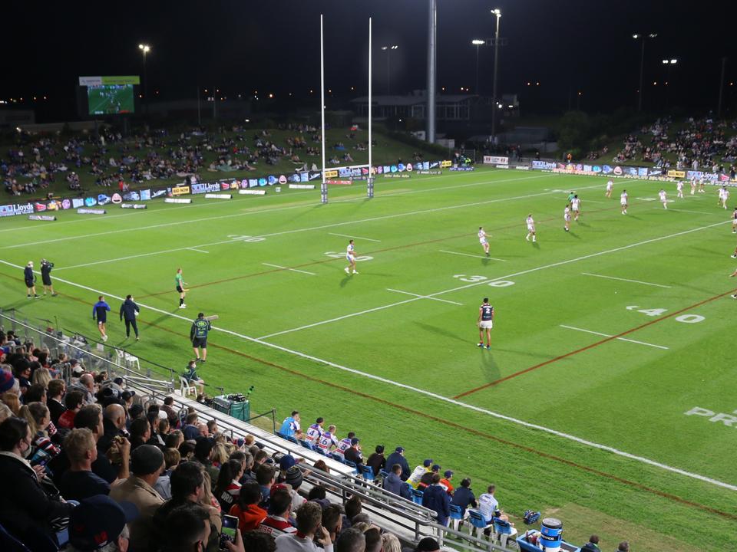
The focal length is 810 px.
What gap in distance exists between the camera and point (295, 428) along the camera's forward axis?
54.1 feet

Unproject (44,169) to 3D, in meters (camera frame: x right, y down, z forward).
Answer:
(-26.70, -8.76, 65.16)

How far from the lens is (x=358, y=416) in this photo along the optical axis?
19.1m

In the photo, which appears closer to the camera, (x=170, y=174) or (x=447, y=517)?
(x=447, y=517)

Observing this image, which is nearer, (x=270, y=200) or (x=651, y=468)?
(x=651, y=468)

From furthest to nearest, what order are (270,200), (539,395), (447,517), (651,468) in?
(270,200), (539,395), (651,468), (447,517)

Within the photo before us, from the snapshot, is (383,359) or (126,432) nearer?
(126,432)

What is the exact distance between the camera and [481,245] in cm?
3980

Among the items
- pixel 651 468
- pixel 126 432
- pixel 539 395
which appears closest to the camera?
pixel 126 432

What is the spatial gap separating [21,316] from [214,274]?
29.5 feet

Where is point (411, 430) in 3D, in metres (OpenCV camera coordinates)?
(0.96, 3.51, 18.33)

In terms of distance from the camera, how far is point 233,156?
79221mm

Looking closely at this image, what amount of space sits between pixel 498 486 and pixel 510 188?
52.5 metres

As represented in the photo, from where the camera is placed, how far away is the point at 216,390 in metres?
20.9

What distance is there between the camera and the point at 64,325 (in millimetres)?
26607

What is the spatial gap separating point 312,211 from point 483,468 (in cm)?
3804

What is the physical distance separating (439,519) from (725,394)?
11172 mm

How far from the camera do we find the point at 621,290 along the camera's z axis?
102ft

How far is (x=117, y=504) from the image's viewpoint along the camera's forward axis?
5.17 m

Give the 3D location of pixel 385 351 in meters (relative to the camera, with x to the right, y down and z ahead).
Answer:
(0.51, 2.24, 23.86)

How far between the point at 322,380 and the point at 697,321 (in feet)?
42.8

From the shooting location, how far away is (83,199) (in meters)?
57.7

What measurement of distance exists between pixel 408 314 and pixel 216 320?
258 inches
